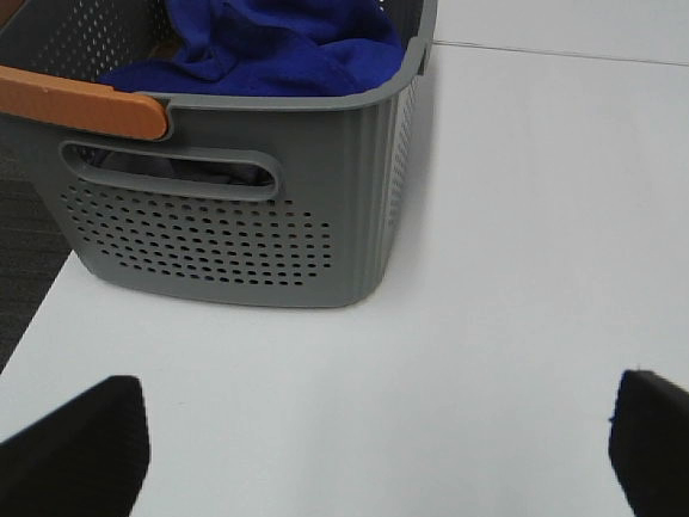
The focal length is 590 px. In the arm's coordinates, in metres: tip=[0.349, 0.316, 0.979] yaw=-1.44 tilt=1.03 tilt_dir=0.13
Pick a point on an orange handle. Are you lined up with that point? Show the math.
Orange handle: pixel (78, 102)
Going straight down, the gripper lands: below the picture
Error right in the picture ~ -0.143 m
Error up in the picture ~ 0.185 m
Picture right, in the arm's axes = (cos(yaw), sin(yaw)) = (cos(-1.44), sin(-1.44)) = (0.130, -0.991)
Picture up, in the arm's axes = (-sin(yaw), cos(yaw)) = (0.991, 0.130)
Move = error right * picture right + error up * picture up = -0.143 * (0.130, -0.991) + 0.185 * (0.991, 0.130) = (0.165, 0.166) m
New position = tip + move = (0.349, 0.316) + (0.165, 0.166) = (0.514, 0.482) m
Length of the move = sqrt(0.165**2 + 0.166**2) = 0.234 m
Lined up (within 0.02 m)? 0.234 >= 0.02, so no
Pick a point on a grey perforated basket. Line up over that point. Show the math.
Grey perforated basket: pixel (238, 226)
Going straight down, the gripper lands: below the picture
Error right in the picture ~ -0.081 m
Error up in the picture ~ 0.186 m
Picture right, in the arm's axes = (cos(yaw), sin(yaw)) = (cos(-1.44), sin(-1.44)) = (0.130, -0.991)
Picture up, in the arm's axes = (-sin(yaw), cos(yaw)) = (0.991, 0.130)
Move = error right * picture right + error up * picture up = -0.081 * (0.130, -0.991) + 0.186 * (0.991, 0.130) = (0.174, 0.104) m
New position = tip + move = (0.349, 0.316) + (0.174, 0.104) = (0.523, 0.420) m
Length of the move = sqrt(0.174**2 + 0.104**2) = 0.203 m
Lined up already (within 0.02 m)? 0.203 >= 0.02, so no
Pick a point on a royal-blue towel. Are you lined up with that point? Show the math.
Royal-blue towel: pixel (281, 47)
Going straight down, the gripper lands: below the picture
Error right in the picture ~ -0.078 m
Error up in the picture ~ 0.395 m
Picture right, in the arm's axes = (cos(yaw), sin(yaw)) = (cos(-1.44), sin(-1.44)) = (0.130, -0.991)
Picture up, in the arm's axes = (-sin(yaw), cos(yaw)) = (0.991, 0.130)
Move = error right * picture right + error up * picture up = -0.078 * (0.130, -0.991) + 0.395 * (0.991, 0.130) = (0.381, 0.129) m
New position = tip + move = (0.349, 0.316) + (0.381, 0.129) = (0.730, 0.445) m
Length of the move = sqrt(0.381**2 + 0.129**2) = 0.402 m
Lined up (within 0.02 m)? 0.402 >= 0.02, so no
